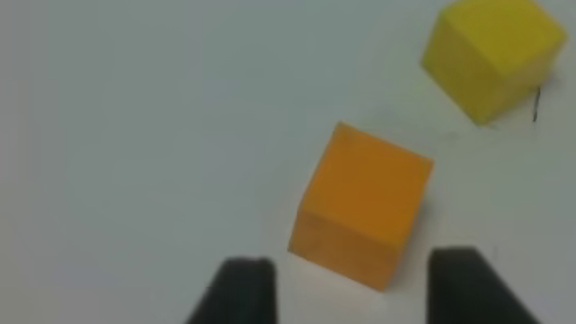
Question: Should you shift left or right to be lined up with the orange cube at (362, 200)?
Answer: right

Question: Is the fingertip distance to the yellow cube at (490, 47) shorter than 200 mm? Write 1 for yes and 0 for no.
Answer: 0

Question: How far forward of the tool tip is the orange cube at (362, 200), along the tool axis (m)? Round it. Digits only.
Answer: 0.21

